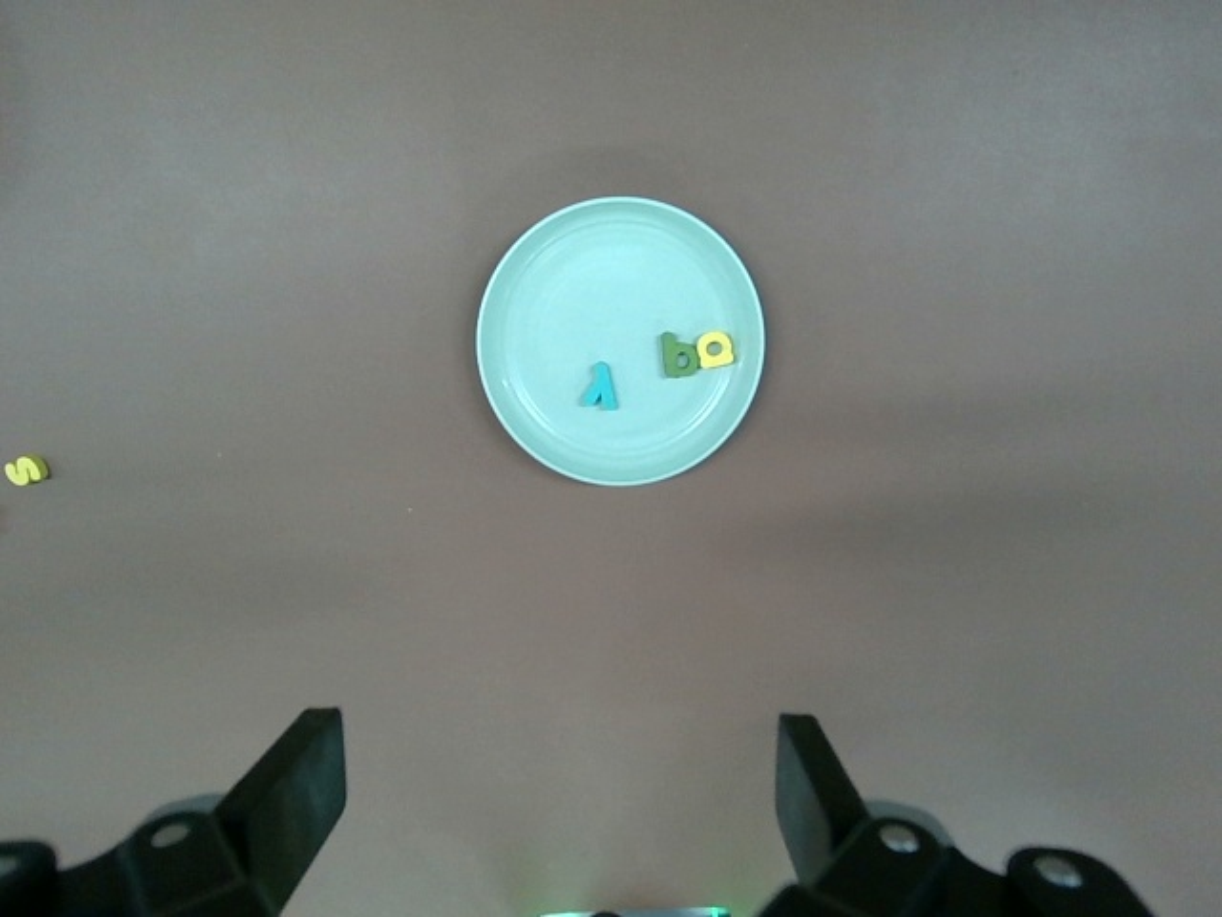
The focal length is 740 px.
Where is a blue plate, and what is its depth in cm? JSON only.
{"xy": [617, 272], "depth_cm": 51.4}
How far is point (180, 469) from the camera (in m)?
0.556
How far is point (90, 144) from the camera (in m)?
0.498
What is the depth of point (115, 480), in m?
0.558
